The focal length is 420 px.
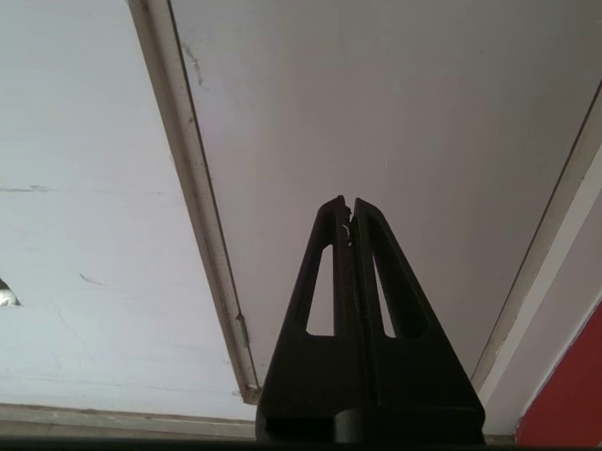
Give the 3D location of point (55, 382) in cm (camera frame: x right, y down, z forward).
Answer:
(-62.7, 40.2, 105.3)

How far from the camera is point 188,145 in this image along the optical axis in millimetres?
598

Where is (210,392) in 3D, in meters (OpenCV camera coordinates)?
(-0.220, 0.407, 1.003)

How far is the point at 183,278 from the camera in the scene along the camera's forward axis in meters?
0.737

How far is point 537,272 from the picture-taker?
2.247 ft

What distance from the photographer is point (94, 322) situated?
0.855m

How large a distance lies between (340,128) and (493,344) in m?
0.575

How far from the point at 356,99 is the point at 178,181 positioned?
0.278m

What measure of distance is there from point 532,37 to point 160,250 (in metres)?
0.611

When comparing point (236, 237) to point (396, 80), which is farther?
point (236, 237)

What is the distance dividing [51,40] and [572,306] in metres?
0.853

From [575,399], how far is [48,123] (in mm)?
960

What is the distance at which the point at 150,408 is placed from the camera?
3.591ft

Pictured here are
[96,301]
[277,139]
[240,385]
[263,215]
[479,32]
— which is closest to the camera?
[479,32]

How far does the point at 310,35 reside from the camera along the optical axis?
1.588ft

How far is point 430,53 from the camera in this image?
48.3 centimetres

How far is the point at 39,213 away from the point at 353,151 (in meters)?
0.513

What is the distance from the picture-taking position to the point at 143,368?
95.9 centimetres

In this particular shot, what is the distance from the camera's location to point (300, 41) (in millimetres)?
490

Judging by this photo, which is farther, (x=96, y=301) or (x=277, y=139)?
(x=96, y=301)

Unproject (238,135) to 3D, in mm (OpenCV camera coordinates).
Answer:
(-87, -127, 578)

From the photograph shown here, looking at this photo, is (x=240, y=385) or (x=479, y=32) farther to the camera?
(x=240, y=385)

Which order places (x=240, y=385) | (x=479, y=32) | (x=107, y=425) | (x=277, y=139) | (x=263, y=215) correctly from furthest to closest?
(x=107, y=425)
(x=240, y=385)
(x=263, y=215)
(x=277, y=139)
(x=479, y=32)
